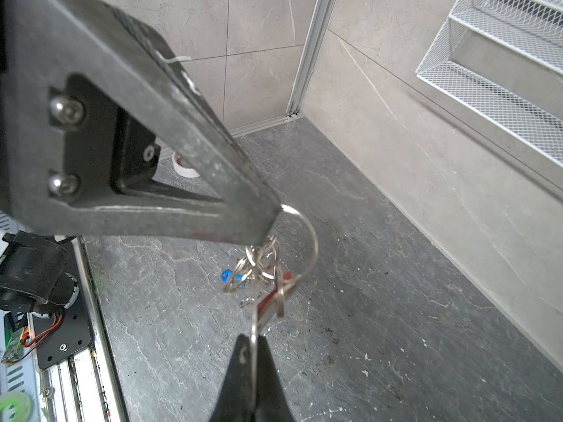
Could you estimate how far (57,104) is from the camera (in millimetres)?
54

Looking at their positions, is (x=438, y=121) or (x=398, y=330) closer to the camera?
(x=398, y=330)

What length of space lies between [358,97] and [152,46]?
2.365ft

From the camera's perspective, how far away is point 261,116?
82.4 centimetres

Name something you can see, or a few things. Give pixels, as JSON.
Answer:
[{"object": "red key", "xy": [266, 303]}, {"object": "keyring", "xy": [270, 262]}]

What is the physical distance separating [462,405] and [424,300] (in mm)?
166

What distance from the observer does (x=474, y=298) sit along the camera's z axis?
0.58m

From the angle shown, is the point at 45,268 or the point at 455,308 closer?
the point at 45,268

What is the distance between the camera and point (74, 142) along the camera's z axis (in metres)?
0.06

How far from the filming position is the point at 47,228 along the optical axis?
6.7 cm

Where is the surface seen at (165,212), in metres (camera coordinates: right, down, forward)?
(-0.037, 0.000, 0.071)

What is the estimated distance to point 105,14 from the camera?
5.6 centimetres

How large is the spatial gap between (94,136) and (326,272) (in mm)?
503

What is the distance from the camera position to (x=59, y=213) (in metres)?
0.07

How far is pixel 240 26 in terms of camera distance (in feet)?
1.87

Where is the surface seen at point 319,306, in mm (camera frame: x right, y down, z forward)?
(70, 176, 477)

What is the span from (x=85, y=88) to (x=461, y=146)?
2.195 feet

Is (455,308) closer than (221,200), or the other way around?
(221,200)
